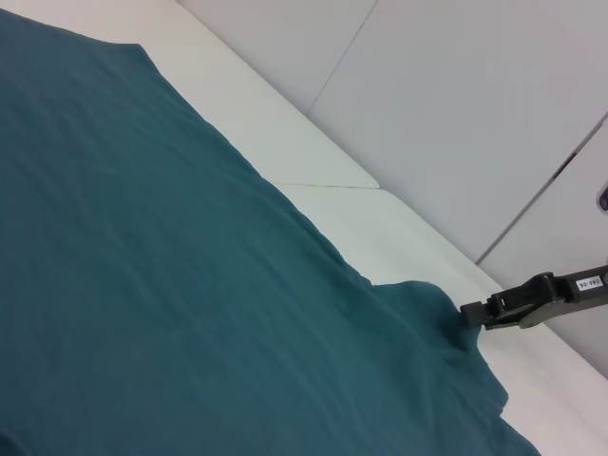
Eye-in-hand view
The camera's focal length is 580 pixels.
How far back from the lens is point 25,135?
446 millimeters.
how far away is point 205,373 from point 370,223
426 millimeters.
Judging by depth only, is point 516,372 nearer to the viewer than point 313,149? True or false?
True.
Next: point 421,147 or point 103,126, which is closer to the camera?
Point 103,126.
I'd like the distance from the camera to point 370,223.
736 millimeters.
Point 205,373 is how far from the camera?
347 millimeters.
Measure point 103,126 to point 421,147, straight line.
514 millimeters.
